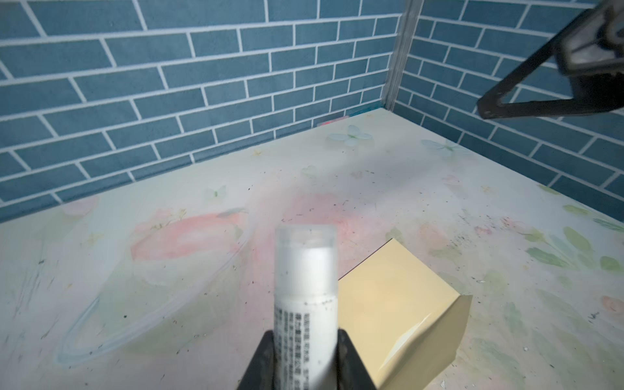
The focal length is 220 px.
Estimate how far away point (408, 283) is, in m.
0.30
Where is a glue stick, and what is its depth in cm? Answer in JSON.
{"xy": [305, 287], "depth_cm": 7.6}
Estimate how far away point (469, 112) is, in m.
0.58
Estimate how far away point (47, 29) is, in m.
0.30
